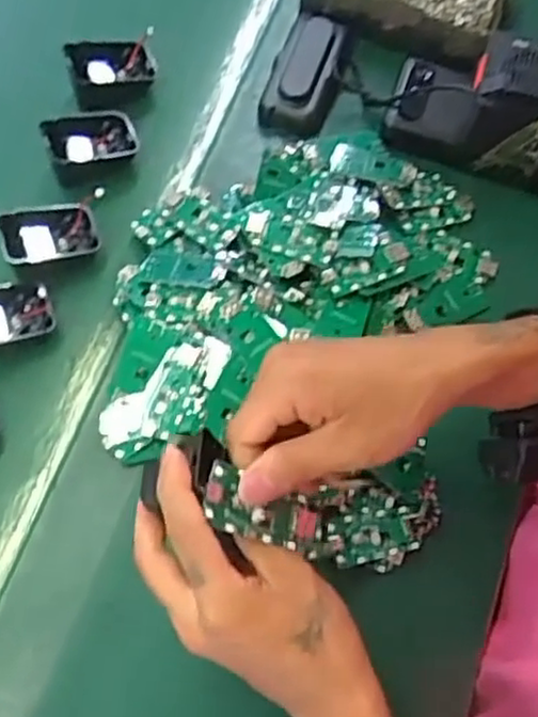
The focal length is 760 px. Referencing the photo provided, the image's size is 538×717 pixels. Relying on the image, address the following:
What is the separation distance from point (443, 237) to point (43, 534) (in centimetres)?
36.4

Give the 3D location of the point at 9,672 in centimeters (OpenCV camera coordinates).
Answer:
(-16.1, 19.5, 45.2)

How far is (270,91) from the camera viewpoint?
0.607m

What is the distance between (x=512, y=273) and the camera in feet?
1.940

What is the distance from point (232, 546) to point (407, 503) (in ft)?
0.582

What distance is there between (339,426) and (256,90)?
1.230 ft

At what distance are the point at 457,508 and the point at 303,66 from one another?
35.9 centimetres

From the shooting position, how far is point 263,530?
1.229ft

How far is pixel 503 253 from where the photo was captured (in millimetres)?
597

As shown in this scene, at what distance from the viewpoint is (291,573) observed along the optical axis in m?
0.375

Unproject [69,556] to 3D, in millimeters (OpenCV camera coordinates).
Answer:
(-131, 130, 486)

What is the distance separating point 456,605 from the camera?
495 millimetres

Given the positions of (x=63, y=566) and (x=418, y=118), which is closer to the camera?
(x=63, y=566)

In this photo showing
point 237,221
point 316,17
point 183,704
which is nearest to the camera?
point 183,704

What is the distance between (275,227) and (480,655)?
0.321 metres

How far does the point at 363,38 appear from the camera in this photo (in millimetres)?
664

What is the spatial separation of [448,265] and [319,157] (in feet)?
0.431

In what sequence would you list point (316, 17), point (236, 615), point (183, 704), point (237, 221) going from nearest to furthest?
point (236, 615) → point (183, 704) → point (237, 221) → point (316, 17)

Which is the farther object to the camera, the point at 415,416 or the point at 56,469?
the point at 56,469

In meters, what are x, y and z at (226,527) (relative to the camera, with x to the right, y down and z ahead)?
(-0.021, 0.082, 0.365)

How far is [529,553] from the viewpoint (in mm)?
477

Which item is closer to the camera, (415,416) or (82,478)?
(415,416)

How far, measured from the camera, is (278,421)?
368 mm
